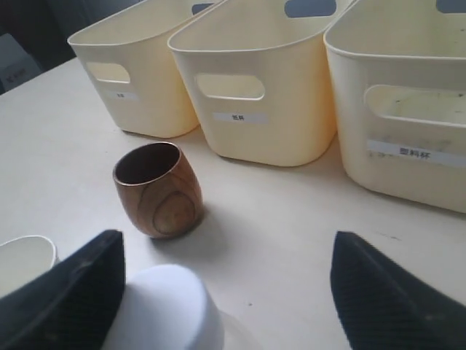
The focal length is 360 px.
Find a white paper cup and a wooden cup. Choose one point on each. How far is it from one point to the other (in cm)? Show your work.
White paper cup: at (28, 257), depth ~ 27.8 cm
Wooden cup: at (156, 180), depth ~ 30.6 cm
Difference across the image ~ 10.8 cm
Depth difference = 30.6 - 27.8 = 2.8 cm
Distance = sqrt(difference across the image**2 + depth difference**2) = sqrt(10.8**2 + 2.8**2) = 11.2 cm
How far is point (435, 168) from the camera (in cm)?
28.0
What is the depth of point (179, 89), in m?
0.47
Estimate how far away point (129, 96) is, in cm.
48.0
